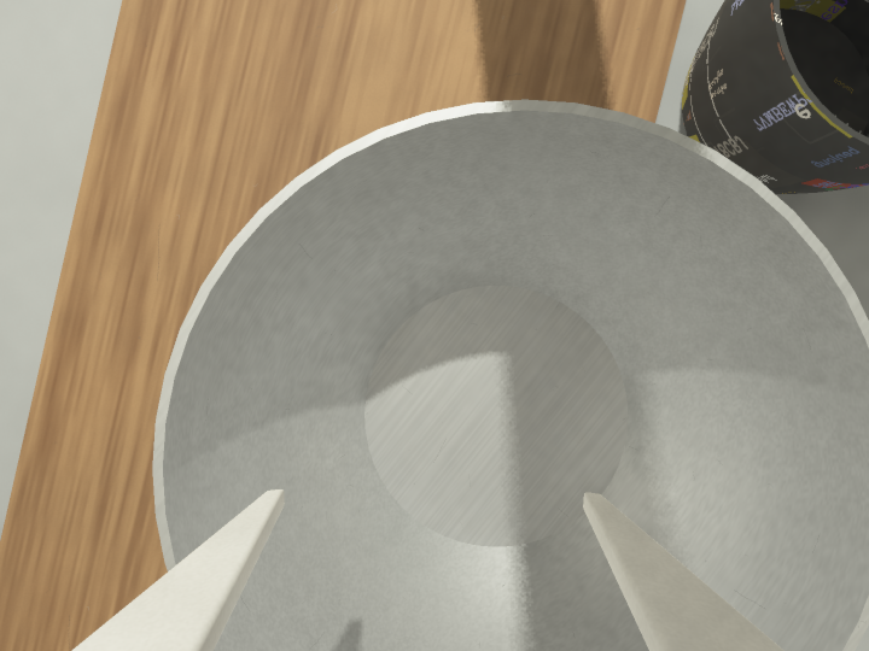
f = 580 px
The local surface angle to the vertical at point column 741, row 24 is 2°.
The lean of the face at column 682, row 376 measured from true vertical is 37°.
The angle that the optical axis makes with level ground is 88°.
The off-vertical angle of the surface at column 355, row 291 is 36°.
